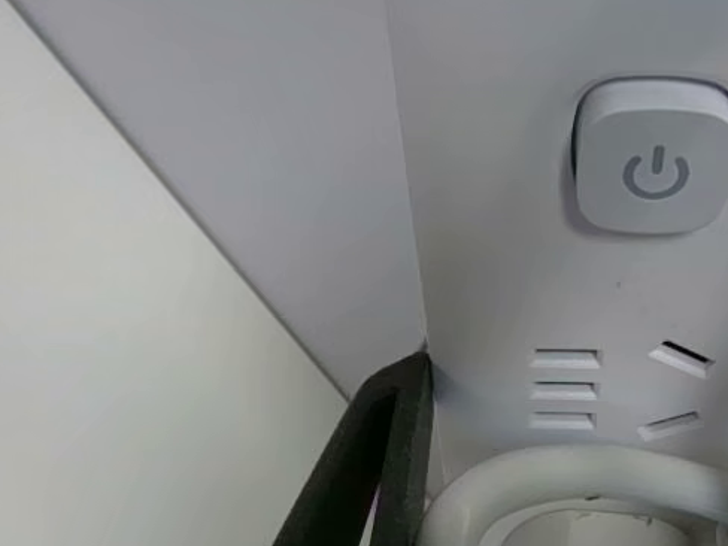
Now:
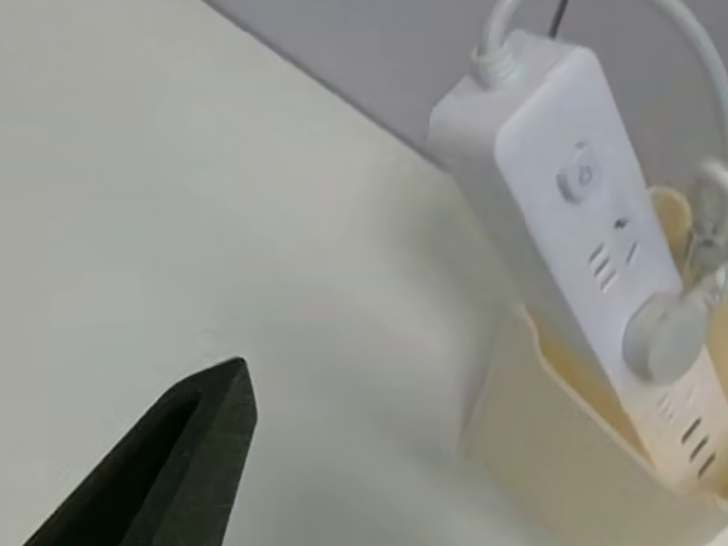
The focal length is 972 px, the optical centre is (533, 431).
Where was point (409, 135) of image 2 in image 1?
[294, 332]
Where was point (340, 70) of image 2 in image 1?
[233, 242]
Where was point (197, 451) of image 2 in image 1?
on the gripper
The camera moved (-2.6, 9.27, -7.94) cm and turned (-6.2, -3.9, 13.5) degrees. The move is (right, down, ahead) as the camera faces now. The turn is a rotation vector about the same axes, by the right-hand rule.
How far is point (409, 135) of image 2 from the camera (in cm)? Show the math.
In image 1: (294, 332)
Lens distortion: small
With the camera's turn undone = (294, 332) rotated by (6.2, 3.9, -13.5) degrees = (331, 279)
Parallax in y = 279 − 135 = 144 px
Pixels from centre = 279 − 431 = -152 px
Depth = (focal length × move down − pixels from centre × move ahead) ÷ parallax = (972 × 9.27 − (-152) × (-7.94)) ÷ 144 = (9010.44 − 1206.88) ÷ 144 = 7803.56 ÷ 144 = 54.2 cm
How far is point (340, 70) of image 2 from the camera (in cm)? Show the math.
In image 1: (233, 242)
Lens distortion: small
With the camera's turn undone = (233, 242) rotated by (6.2, 3.9, -13.5) degrees = (250, 205)
Parallax in y = 205 − 70 = 135 px
Pixels from centre = 205 − 431 = -226 px
Depth = (focal length × move down − pixels from centre × move ahead) ÷ parallax = (972 × 9.27 − (-226) × (-7.94)) ÷ 135 = (9010.44 − 1794.44) ÷ 135 = 7216 ÷ 135 = 53.5 cm
